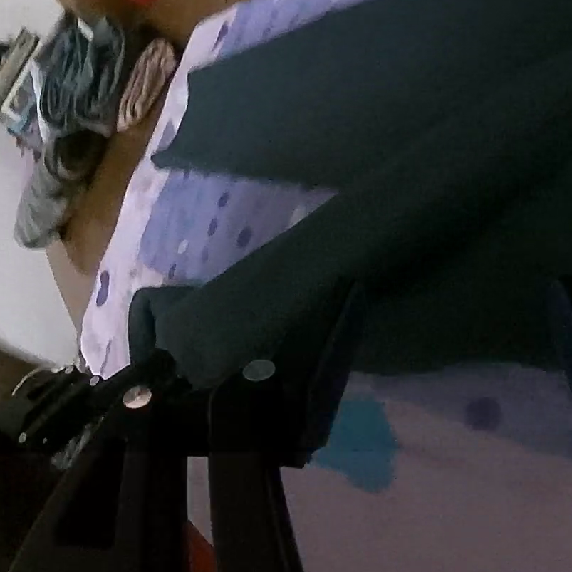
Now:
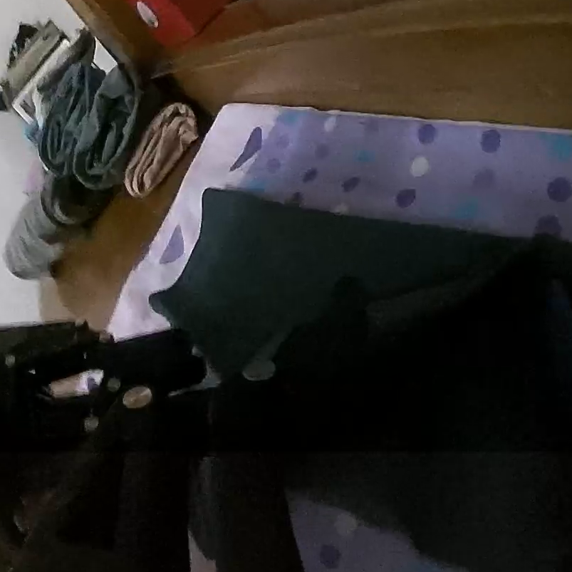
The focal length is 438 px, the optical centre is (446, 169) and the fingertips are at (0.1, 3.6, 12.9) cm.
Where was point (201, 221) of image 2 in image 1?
[187, 99]
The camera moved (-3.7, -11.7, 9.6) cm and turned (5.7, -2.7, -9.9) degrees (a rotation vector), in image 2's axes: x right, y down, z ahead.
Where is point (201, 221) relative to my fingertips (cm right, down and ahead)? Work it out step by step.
Same point in image 1: (187, 99)
Lens distortion: too large to triangulate
Estimated depth ≈ 30.5 cm
Right of the camera ≈ -19.4 cm
Down from the camera ≈ 4.0 cm
From the fingertips = (right, down, depth) - fingertips = (-19.4, 4.0, 30.5) - (0.1, 3.6, 12.9) = (-19.5, 0.4, 17.6) cm
If I closed now, would that point be between the fingertips? no
